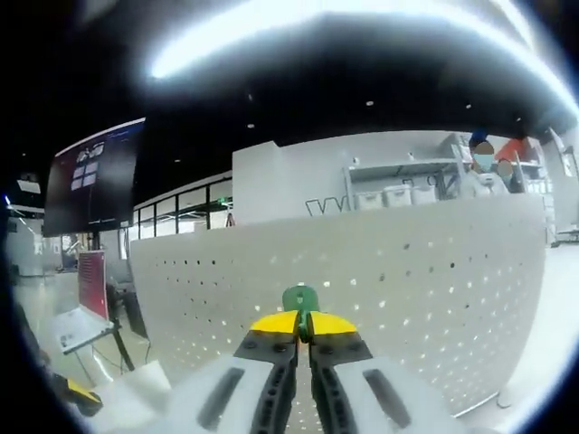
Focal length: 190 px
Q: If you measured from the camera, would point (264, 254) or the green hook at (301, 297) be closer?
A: The green hook at (301, 297)
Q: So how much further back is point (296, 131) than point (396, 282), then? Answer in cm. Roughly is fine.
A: About 248cm
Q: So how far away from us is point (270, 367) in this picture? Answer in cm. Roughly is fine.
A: About 5cm
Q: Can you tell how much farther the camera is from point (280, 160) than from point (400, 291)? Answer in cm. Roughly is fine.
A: About 272cm
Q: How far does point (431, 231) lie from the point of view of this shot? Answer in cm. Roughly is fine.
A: About 15cm
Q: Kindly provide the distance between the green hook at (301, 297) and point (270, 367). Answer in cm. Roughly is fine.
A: About 7cm
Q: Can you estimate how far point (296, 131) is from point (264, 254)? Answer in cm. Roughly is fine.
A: About 281cm
